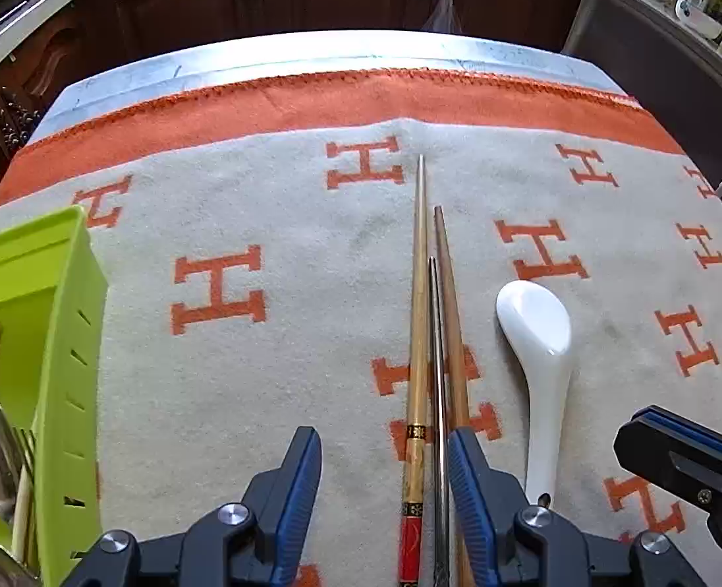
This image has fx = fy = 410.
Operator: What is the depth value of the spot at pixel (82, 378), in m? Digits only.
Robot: 0.141
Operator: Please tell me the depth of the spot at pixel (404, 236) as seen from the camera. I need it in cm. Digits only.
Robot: 21.0
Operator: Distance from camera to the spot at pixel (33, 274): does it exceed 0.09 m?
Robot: Yep.
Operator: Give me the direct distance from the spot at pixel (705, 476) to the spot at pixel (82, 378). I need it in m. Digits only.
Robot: 0.232
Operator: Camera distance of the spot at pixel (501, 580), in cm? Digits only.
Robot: 5.9
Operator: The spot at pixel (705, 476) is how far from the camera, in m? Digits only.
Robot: 0.077
